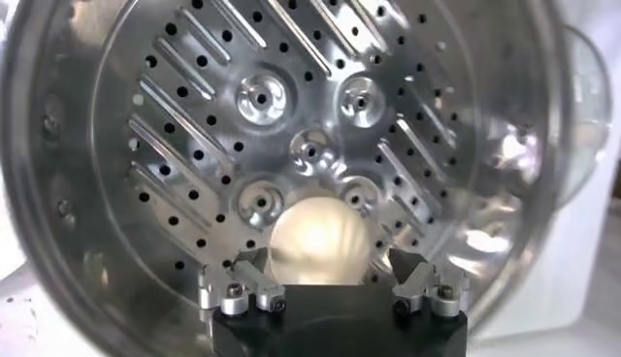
Query: Estimate how far from the lens pixel x=529, y=313 is. Roughly is fine.
Result: 56 centimeters
Query: the depth at pixel x=544, y=318? Roughly is fine.
Result: 56 centimeters
Query: Is the camera closer to pixel x=531, y=304 than to pixel x=15, y=284?
Result: no
Query: Depth check: which is nearer the camera, pixel x=578, y=20 or pixel x=589, y=227?
Result: pixel x=578, y=20
Query: Tell me the distance between the camera and pixel x=531, y=335. Roughly is fine.
Result: 52 centimeters
Query: Quick check: how far is pixel x=531, y=335 from pixel x=589, y=227? Roughly is fine.
Result: 22 centimeters
